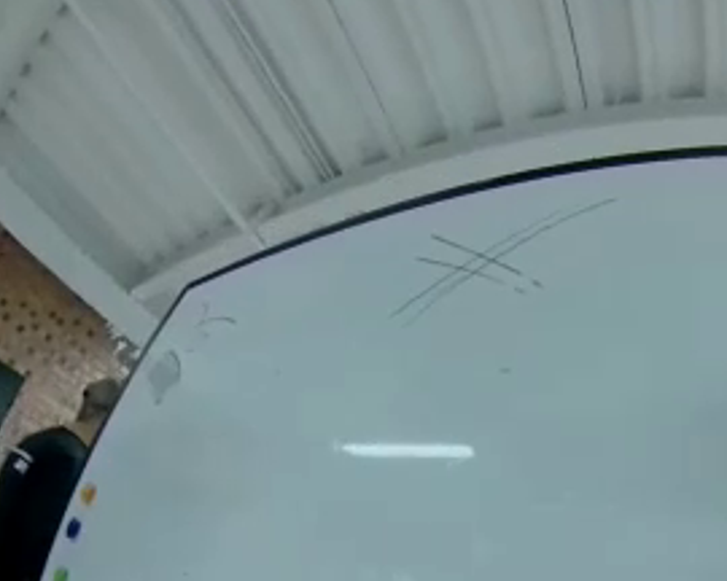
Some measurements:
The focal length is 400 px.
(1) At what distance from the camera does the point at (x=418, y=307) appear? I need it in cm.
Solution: 37.9 centimetres.
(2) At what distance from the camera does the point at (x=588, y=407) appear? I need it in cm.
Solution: 21.5 centimetres.
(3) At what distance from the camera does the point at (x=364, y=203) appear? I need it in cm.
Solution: 183.5 centimetres.
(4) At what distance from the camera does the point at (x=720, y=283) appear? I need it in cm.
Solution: 23.1 centimetres.
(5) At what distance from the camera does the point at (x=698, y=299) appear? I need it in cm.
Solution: 23.1 centimetres.
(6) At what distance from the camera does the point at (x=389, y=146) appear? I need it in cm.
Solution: 187.6 centimetres.
